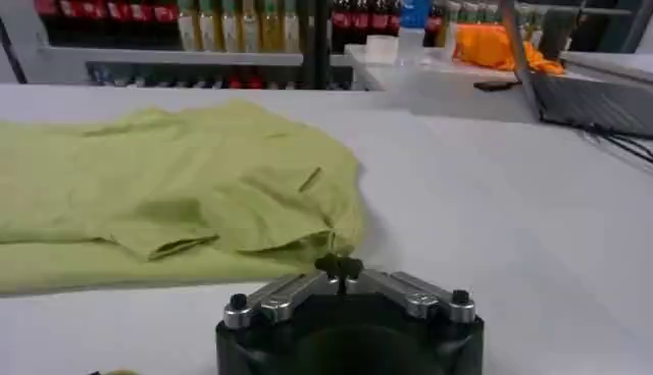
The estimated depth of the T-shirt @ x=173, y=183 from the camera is 278 millimeters.
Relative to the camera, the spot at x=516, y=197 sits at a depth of 307 millimeters.
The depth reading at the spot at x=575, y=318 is 199 millimeters.
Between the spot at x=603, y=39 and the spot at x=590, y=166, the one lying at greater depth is the spot at x=603, y=39.
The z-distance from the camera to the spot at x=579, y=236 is 264 millimeters.
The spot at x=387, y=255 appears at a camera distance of 231 millimeters.
